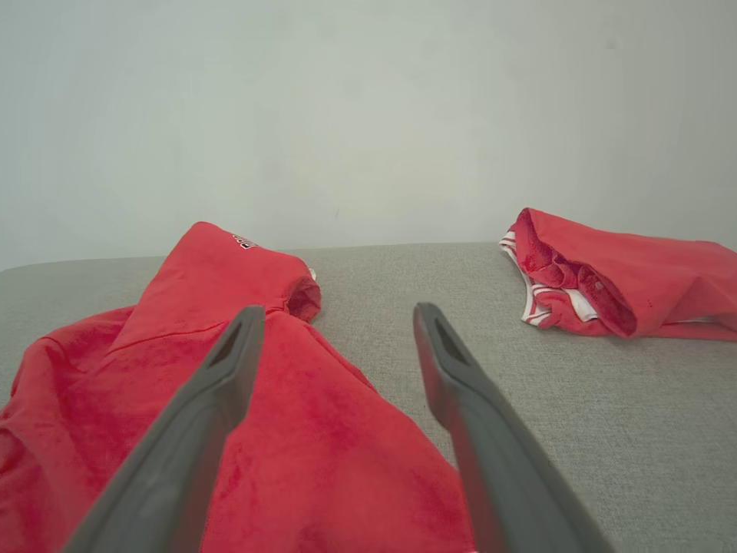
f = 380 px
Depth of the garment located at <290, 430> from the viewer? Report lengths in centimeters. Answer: about 20.4 cm
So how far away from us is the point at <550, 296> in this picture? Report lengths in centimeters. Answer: about 30.9 cm
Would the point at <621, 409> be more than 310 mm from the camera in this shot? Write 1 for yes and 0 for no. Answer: 0
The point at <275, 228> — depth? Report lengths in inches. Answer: about 26.2 in
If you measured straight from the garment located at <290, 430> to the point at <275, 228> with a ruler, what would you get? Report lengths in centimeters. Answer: about 50.5 cm
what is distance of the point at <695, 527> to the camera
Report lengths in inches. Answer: about 6.4 in
